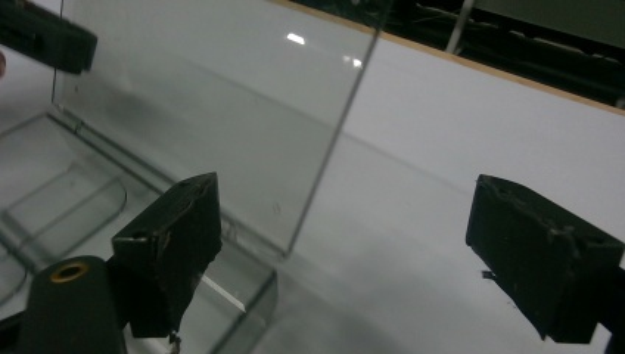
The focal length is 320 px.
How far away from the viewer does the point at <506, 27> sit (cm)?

138.5 cm.

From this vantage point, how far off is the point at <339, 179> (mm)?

232 mm.

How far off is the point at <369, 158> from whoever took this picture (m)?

0.247 m.

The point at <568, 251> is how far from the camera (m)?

0.061 m.

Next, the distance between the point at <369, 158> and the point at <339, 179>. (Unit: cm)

3.2 cm.

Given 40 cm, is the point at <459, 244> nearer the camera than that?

Yes.

